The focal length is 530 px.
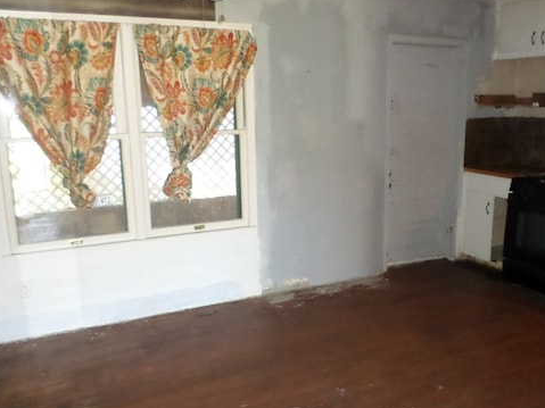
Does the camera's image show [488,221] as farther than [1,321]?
Yes

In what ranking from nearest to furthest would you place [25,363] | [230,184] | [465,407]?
[465,407], [25,363], [230,184]

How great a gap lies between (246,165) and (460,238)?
2.37 m

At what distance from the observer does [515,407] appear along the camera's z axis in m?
2.63

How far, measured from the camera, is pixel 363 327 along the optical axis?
366cm

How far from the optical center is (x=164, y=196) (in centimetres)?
393

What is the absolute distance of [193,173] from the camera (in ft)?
13.1

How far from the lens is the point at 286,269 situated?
434 centimetres

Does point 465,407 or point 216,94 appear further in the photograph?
point 216,94

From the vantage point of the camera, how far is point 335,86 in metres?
4.27

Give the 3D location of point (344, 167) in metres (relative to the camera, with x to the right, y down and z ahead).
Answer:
(0.60, -0.30, 4.42)

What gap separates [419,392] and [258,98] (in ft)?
7.72

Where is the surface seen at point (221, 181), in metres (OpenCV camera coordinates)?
(-0.39, -0.17, 4.09)

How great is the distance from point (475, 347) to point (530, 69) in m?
2.95

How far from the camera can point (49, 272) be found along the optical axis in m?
3.62

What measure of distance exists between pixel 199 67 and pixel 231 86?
254mm

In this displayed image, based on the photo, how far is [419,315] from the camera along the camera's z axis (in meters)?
3.84

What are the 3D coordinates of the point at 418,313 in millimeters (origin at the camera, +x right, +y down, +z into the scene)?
(1083, 812, 3882)

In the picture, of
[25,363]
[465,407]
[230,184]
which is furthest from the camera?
[230,184]

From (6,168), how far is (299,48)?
2206 mm

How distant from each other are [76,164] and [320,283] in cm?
215

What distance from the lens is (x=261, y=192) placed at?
4.14 metres

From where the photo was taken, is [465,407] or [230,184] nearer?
[465,407]
